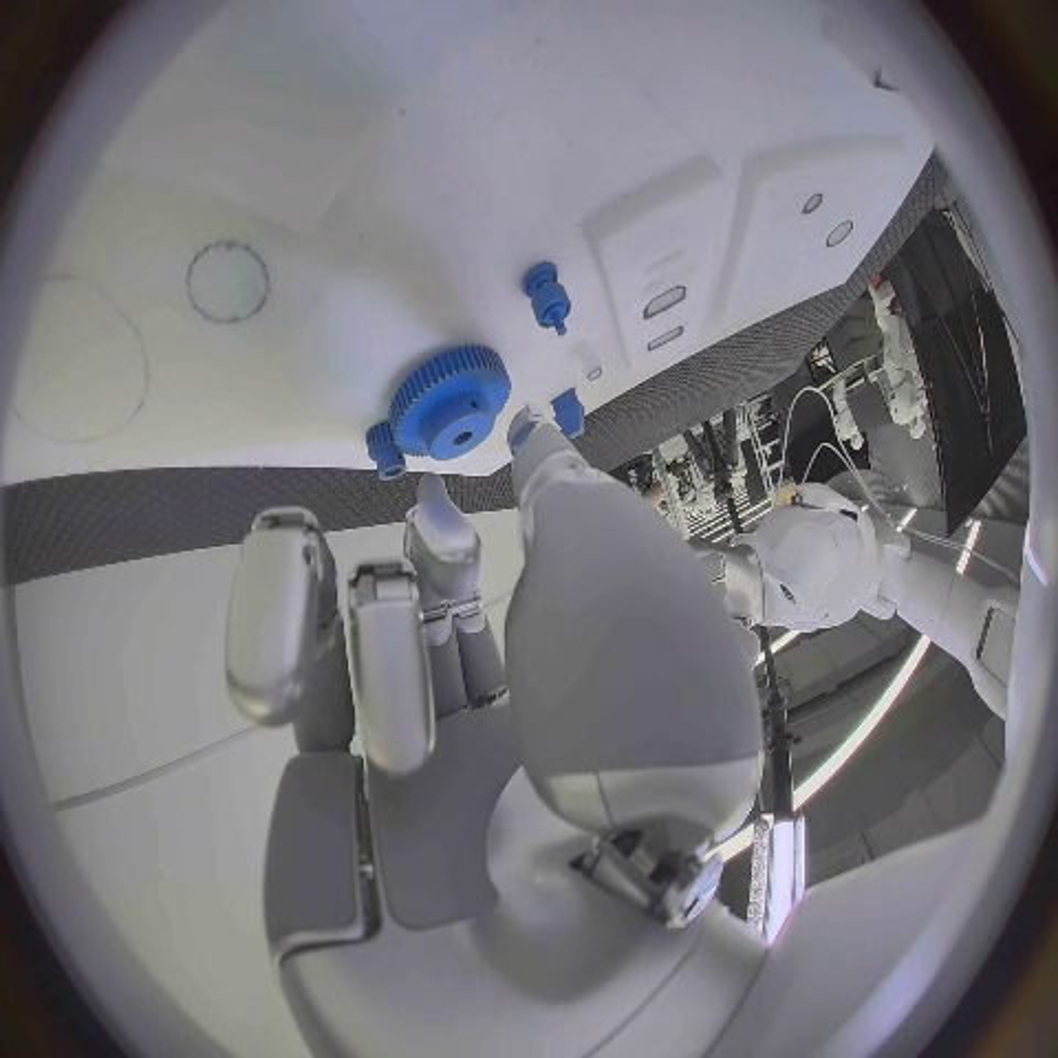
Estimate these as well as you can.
(1) How wide is the blue gear at (446, 406) where the fingers would close on it?
Solution: ~5.8 cm
(2) What distance separates the blue gear at (446, 406) from the camera?
Solution: ~12.7 cm
